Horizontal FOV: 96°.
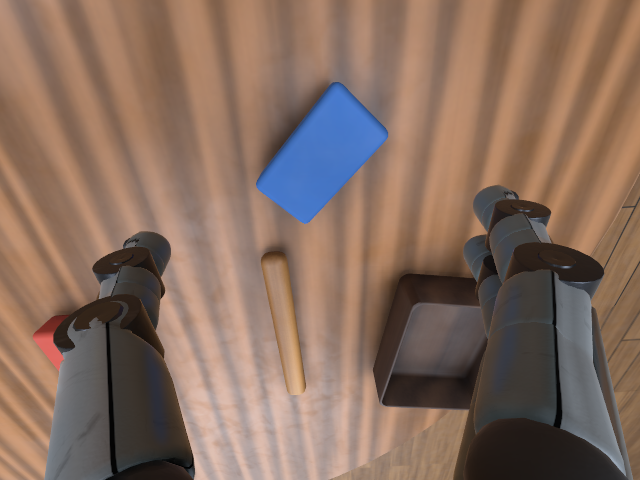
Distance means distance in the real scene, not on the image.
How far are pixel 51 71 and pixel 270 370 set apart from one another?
33.5 centimetres

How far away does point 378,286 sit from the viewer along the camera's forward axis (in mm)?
288

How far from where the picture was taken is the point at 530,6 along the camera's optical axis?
0.593 feet

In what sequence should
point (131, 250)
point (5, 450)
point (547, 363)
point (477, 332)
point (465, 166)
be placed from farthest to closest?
point (5, 450), point (477, 332), point (465, 166), point (131, 250), point (547, 363)

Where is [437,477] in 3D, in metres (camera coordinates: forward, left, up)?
(2.162, -0.887, -1.793)

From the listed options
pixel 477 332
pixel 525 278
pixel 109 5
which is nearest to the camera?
pixel 525 278

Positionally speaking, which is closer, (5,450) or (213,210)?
(213,210)

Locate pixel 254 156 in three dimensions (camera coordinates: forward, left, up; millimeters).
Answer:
(223, 51, 65)

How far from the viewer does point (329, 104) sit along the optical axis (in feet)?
0.586

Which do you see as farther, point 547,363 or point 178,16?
point 178,16

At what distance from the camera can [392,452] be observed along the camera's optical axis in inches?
77.47

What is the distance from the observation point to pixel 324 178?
20.2cm

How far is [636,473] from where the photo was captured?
7.189ft

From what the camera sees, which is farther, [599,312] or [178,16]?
[599,312]

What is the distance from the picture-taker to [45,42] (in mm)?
185

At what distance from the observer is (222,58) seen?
0.627ft

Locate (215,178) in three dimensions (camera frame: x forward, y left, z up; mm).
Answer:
(231, 84, 50)

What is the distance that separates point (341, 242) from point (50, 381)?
1.307 feet

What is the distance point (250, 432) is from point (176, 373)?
15.3cm

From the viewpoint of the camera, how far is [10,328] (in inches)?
12.05

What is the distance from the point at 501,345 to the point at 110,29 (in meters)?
0.261

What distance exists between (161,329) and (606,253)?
5.356 ft

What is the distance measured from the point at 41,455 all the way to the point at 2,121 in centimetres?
50.8
